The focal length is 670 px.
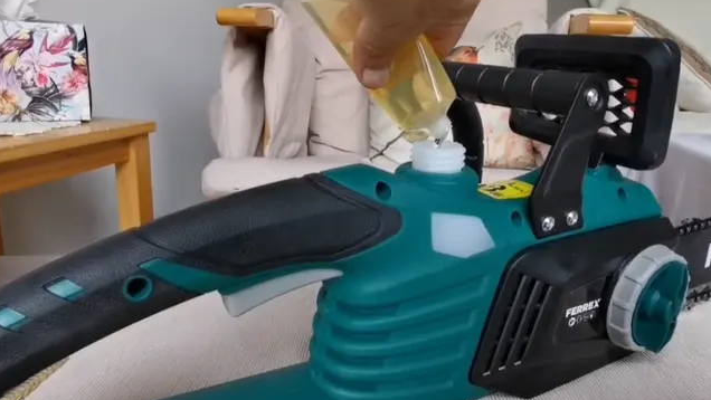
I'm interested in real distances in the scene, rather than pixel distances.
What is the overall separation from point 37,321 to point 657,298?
0.44 meters

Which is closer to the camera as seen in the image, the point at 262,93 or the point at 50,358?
the point at 50,358

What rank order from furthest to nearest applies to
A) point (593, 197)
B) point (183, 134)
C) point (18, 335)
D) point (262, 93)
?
point (183, 134) → point (262, 93) → point (593, 197) → point (18, 335)

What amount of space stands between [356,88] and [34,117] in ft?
2.22

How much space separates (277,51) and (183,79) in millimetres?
644

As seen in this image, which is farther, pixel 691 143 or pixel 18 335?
pixel 691 143

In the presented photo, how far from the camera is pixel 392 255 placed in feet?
1.43

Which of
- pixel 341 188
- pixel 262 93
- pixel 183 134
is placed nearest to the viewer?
pixel 341 188

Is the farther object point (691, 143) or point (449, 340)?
point (691, 143)

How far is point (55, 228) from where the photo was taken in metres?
1.59

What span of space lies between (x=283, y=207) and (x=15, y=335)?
0.16m

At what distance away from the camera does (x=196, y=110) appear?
186cm

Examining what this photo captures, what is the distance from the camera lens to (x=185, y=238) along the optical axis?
384 mm

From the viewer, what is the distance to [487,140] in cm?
136

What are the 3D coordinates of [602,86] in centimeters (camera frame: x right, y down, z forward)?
(18, -8, 48)

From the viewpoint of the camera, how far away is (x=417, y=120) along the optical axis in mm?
532

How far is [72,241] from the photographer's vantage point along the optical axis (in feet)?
5.37

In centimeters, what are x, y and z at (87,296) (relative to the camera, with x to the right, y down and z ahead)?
(-14, 5, 37)

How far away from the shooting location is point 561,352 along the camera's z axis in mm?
510

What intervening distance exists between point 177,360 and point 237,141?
2.56 feet

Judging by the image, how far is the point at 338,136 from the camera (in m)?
1.48

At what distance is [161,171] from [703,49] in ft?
5.04

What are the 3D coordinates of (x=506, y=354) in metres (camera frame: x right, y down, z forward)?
(0.11, 0.11, 0.49)
